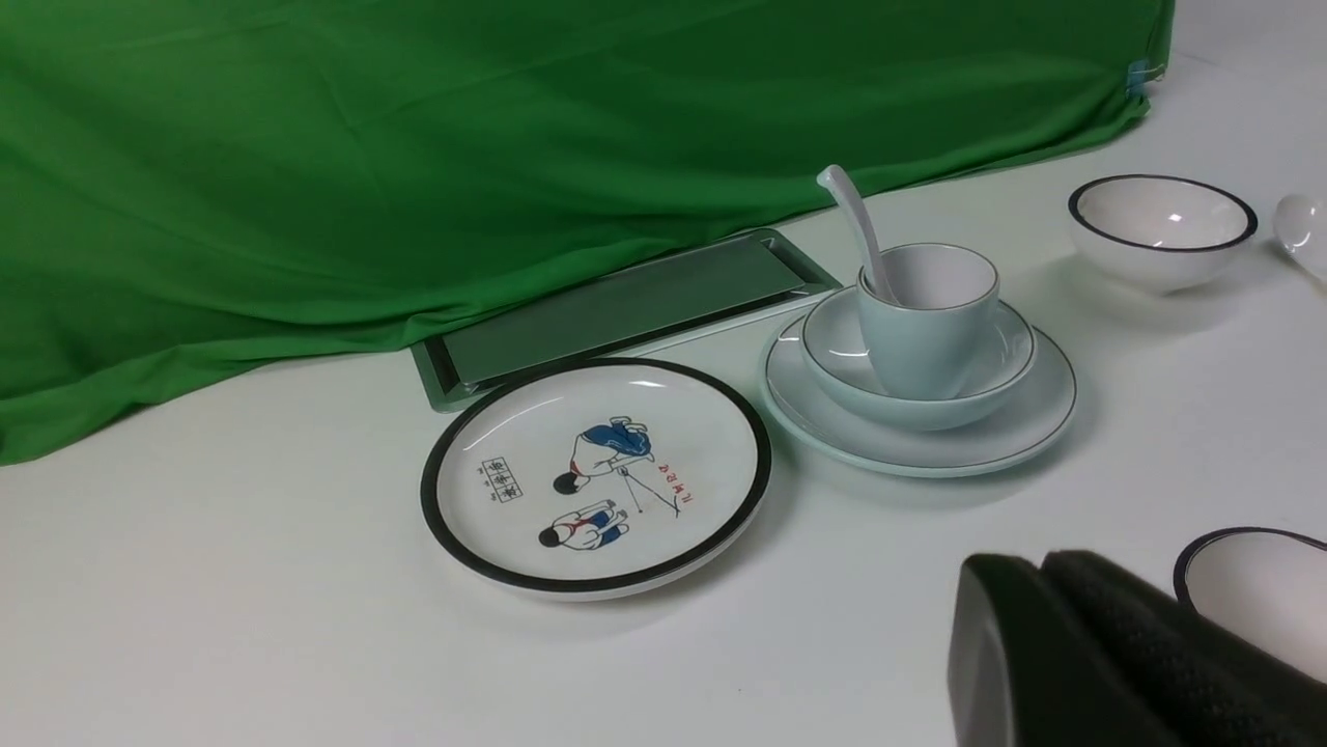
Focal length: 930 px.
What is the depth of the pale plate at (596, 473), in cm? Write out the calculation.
True size ≈ 18.5 cm
Opposite edges: (424, 511), (769, 448)
Apparent size = sqrt((769 - 424)^2 + (511 - 448)^2) = 351 px
Distance from the camera = focal length * true size / apparent size = 930 * 18.5 / 351 = 49.0 cm
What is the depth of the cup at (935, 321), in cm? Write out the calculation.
True size ≈ 6.9 cm
Opposite edges: (859, 317), (992, 324)
Apparent size = sqrt((992 - 859)^2 + (324 - 317)^2) = 133 px
Distance from the camera = focal length * true size / apparent size = 930 * 6.9 / 133 = 48.2 cm
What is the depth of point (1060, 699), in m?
0.087
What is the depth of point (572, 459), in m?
0.537
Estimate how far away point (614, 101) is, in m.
0.667
